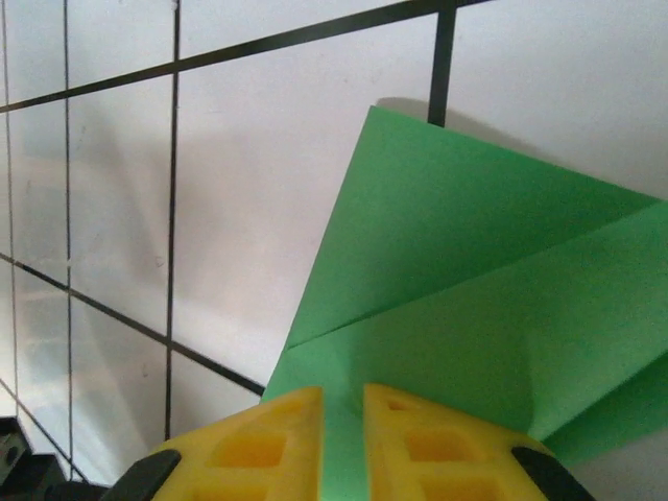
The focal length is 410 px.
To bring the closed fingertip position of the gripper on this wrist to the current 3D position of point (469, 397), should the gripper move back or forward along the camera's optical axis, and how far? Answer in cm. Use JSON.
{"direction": "back", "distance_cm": 1.7}

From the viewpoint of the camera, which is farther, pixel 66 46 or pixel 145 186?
pixel 66 46

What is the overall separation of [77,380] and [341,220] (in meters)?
0.20

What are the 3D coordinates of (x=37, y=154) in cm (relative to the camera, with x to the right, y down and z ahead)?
(-17.1, -5.8, 23.6)

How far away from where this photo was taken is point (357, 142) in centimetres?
9.7

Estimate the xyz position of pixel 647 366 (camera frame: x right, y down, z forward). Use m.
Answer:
(0.048, 0.017, 0.062)

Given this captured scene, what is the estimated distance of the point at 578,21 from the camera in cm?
6.8

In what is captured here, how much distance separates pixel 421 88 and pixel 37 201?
0.810 feet

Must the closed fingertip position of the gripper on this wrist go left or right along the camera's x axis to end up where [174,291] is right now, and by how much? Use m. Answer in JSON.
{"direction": "left", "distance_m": 0.061}

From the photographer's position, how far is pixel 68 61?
200mm

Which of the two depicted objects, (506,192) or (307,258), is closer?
(506,192)

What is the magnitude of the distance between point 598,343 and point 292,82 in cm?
9.1

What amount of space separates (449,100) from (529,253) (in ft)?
0.11

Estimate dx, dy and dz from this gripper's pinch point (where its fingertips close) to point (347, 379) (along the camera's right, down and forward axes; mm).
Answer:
(1, -5, 3)

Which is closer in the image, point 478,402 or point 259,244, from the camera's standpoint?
point 478,402

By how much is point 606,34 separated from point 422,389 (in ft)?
0.23

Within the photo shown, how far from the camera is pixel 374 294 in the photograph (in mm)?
91

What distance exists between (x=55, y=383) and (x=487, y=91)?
0.27 meters

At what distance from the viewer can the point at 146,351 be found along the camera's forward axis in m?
0.17

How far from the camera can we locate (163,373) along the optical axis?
161mm

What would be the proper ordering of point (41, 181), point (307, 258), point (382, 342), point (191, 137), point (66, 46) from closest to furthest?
point (382, 342), point (307, 258), point (191, 137), point (66, 46), point (41, 181)

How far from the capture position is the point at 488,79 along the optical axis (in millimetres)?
78

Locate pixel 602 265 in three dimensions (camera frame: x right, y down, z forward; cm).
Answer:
(4.2, 0.2, 6.3)

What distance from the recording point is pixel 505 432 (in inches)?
2.66

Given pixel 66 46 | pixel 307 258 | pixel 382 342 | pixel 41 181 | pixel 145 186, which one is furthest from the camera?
pixel 41 181

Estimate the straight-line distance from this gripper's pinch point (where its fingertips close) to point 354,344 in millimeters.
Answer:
14

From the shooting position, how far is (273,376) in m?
0.12
